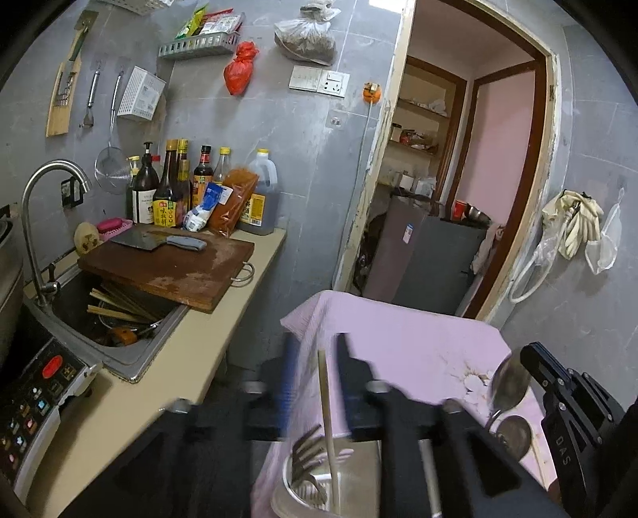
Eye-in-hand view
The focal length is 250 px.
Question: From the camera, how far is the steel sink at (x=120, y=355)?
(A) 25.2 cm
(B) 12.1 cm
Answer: A

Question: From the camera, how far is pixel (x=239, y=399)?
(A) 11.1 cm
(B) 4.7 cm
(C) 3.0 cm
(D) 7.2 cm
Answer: D

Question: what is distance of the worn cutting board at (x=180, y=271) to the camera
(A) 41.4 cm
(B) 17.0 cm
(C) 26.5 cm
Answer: A

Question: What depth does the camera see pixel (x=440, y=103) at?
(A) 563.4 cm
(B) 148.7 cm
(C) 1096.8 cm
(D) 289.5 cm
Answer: B

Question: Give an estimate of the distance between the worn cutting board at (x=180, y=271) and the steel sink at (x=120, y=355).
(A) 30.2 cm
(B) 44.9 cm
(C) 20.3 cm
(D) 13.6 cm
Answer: C

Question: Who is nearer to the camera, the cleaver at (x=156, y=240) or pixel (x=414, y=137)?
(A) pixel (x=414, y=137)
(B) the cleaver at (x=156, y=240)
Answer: B

